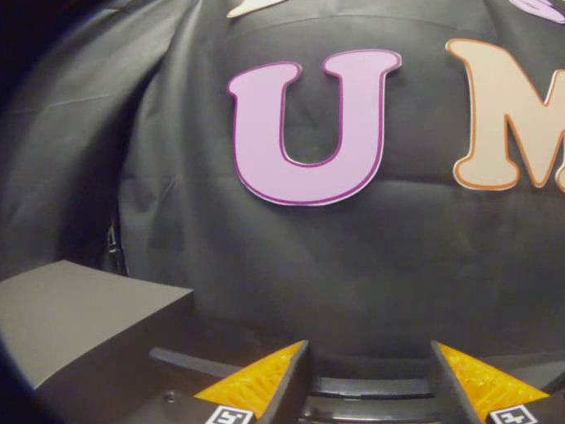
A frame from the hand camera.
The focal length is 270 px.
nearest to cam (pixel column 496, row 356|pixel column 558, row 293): pixel column 558, row 293
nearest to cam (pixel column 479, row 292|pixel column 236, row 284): pixel column 479, row 292
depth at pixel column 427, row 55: 322 millimeters
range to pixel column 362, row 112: 372 millimeters
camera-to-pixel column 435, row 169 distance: 337 millimeters
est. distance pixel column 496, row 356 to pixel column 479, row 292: 181 millimeters
